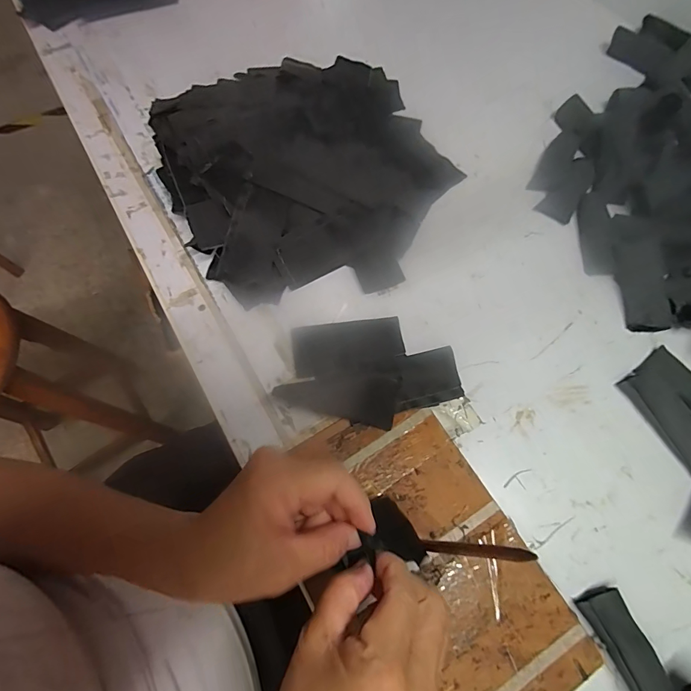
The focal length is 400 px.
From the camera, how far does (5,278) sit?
1.311 metres

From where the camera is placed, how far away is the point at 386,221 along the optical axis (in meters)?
0.458

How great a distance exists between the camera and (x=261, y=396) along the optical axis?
39.9cm

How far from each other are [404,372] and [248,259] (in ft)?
0.673

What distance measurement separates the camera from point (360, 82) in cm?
55.5

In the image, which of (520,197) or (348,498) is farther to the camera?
(520,197)

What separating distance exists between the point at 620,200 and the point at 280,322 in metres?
0.445

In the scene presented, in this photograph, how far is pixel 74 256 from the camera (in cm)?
137.2

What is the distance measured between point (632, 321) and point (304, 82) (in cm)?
48.2

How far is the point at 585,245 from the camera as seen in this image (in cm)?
48.4

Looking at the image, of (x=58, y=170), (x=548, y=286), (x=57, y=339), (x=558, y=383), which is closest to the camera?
(x=558, y=383)

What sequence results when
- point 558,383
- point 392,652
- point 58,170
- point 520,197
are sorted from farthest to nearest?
point 58,170 > point 520,197 > point 558,383 > point 392,652

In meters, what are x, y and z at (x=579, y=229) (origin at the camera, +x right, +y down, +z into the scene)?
(0.289, -0.143, 0.492)

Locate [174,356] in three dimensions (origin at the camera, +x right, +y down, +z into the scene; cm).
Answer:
(-54.4, 3.4, 126.9)

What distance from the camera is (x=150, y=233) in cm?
47.3

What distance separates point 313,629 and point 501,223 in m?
0.466

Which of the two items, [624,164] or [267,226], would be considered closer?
[267,226]

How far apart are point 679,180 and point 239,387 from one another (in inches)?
22.05

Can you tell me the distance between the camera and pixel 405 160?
51.0cm

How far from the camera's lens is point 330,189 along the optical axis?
43.7 cm

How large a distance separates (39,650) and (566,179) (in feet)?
2.145

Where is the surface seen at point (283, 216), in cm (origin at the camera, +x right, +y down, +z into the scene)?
(-6.7, -13.8, 42.9)

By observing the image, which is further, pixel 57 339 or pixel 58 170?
pixel 58 170
